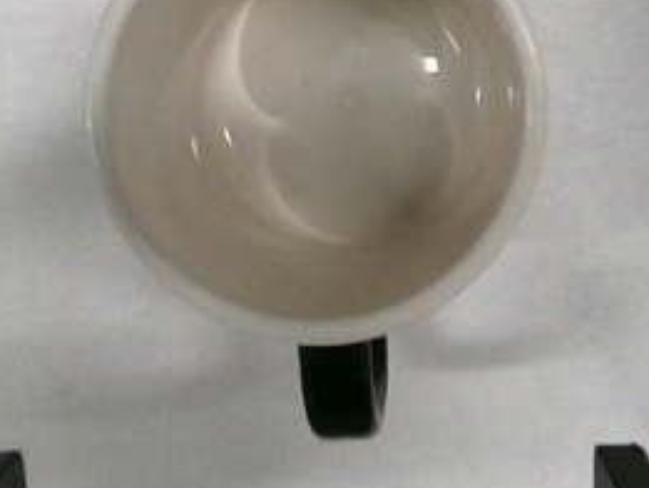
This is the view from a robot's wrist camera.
Input: How long would a straight line from pixel <540, 3> to pixel <548, 235> be? Measure in inches.
Output: 2.6
Input: How far does the camera sit from pixel <528, 262>? Measure in inches.
Output: 10.9
Input: Report the depth value at pixel <242, 70>. Measure in inches.
Output: 11.1
Input: Estimate depth: pixel <326, 245>. Measure in inches.
Output: 11.1
Input: what depth is pixel <540, 3> at
Measure in inches.
Output: 10.5
Input: If I'm looking through this camera, how far away is pixel <632, 309>? Measure in inches.
Output: 10.8
